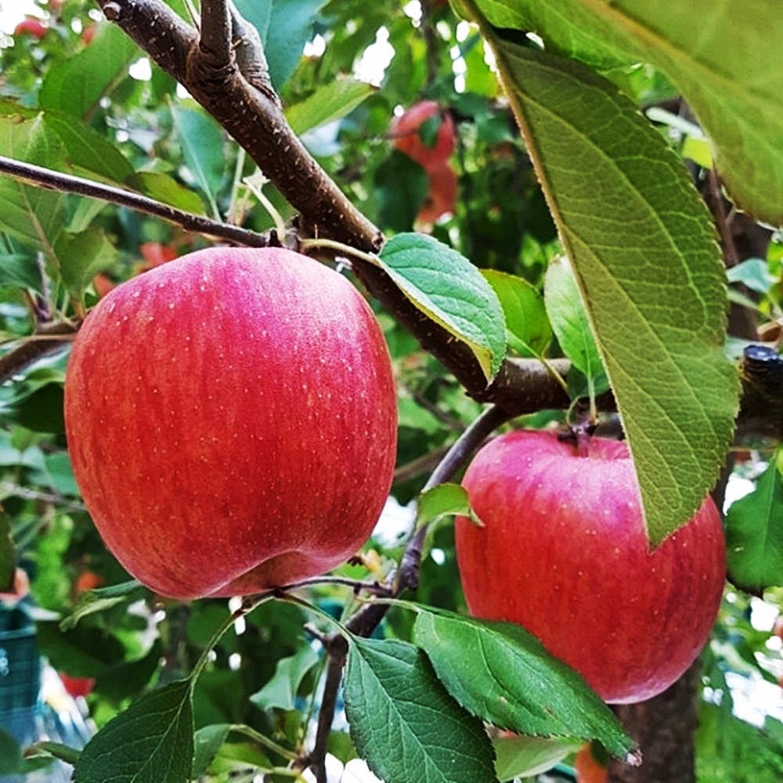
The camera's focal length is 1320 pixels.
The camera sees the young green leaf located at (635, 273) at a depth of 24 cm.
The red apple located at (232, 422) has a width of 8 cm.
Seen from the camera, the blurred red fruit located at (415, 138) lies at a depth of 84 cm.
